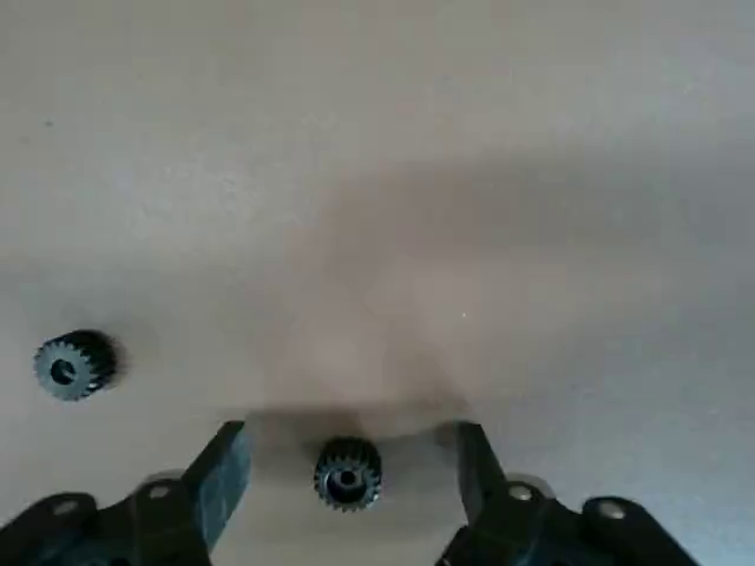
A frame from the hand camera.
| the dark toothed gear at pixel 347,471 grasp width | 2.1 centimeters. |
